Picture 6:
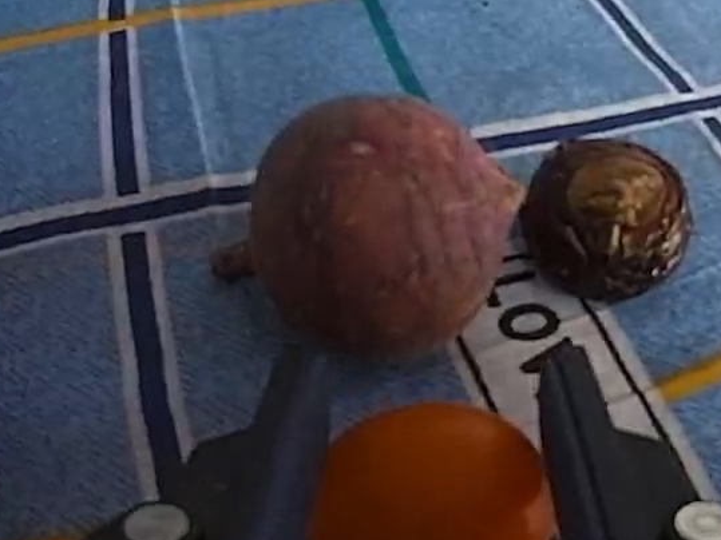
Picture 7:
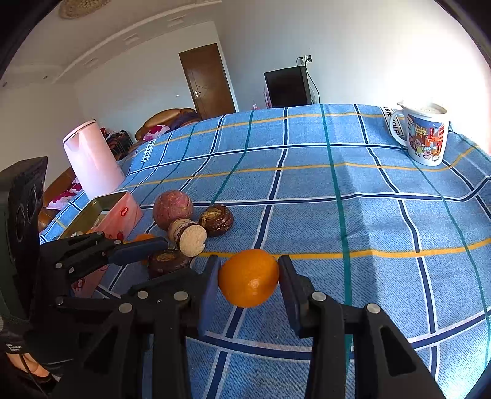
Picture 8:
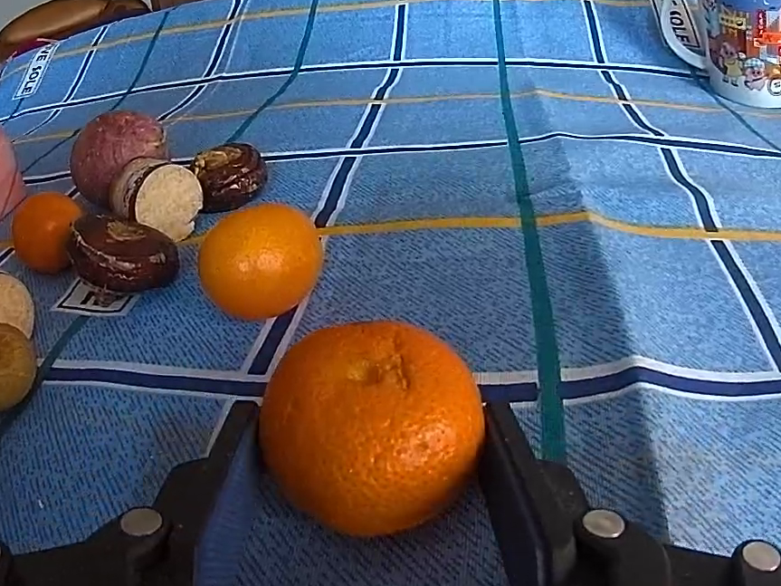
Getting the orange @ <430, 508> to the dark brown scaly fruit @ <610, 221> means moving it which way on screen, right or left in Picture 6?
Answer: Right.
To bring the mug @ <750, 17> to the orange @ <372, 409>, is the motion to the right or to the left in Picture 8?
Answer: Left.
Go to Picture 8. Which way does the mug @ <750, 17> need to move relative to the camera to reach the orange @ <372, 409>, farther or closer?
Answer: Closer.
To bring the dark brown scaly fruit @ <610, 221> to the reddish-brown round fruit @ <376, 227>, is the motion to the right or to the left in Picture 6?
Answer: Left.
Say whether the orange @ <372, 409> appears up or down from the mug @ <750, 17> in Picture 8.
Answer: Down.
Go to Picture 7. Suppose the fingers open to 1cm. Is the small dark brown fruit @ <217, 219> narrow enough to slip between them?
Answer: No.
